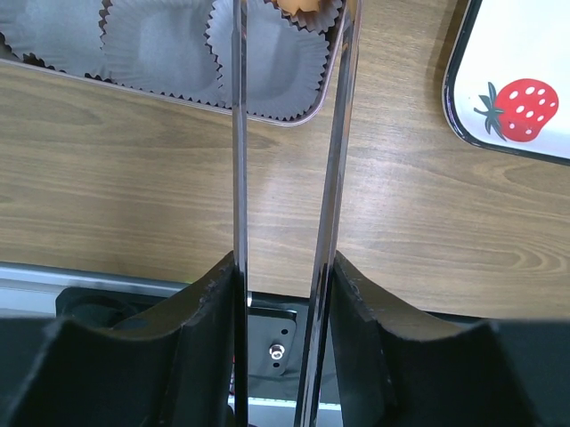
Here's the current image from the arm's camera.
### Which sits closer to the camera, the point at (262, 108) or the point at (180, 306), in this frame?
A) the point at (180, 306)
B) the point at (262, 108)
A

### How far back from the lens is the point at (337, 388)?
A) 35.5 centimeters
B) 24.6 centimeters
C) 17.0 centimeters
A

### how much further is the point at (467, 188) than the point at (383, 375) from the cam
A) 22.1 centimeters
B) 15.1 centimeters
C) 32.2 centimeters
A

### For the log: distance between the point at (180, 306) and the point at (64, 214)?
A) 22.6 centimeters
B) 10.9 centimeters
A

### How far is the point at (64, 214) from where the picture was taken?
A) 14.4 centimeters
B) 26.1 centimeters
B

